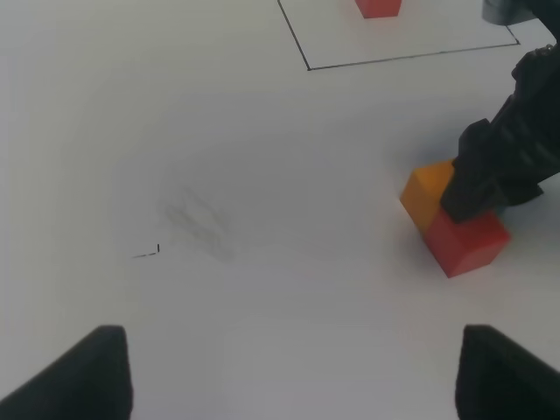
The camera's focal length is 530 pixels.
1. distance camera the spot at 220,318
Approximately 360 mm.
2. nearer the camera? the spot at 490,222 or the spot at 162,25
The spot at 490,222.
3. Estimate how far from the lens the spot at 98,324 is.
Approximately 352 mm.
4. Estimate how far from the lens the spot at 188,269 is.
Approximately 379 mm.
